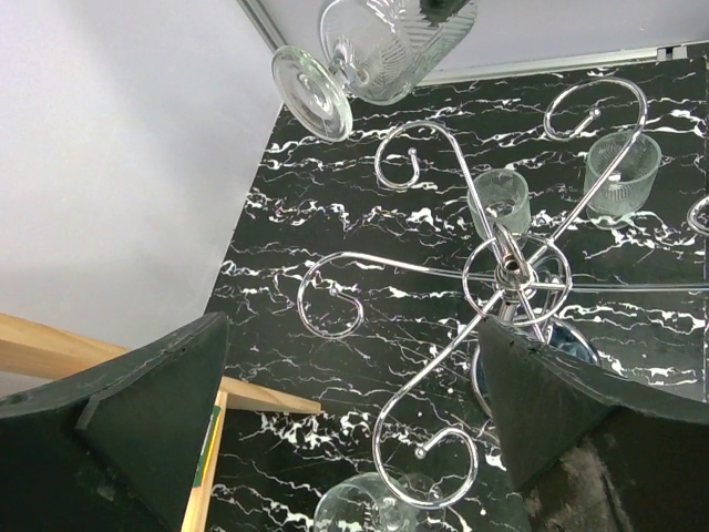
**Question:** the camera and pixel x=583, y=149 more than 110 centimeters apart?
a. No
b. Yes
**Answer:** a

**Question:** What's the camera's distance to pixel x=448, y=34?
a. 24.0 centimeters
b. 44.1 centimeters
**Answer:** a

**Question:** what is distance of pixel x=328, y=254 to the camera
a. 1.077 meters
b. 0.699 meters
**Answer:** b

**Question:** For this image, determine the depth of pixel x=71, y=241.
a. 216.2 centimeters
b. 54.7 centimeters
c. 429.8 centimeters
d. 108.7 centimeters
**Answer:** b

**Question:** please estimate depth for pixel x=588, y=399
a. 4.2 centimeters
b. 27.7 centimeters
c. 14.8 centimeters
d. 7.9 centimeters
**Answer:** d

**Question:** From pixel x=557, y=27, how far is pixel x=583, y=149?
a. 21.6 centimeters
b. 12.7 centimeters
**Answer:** a

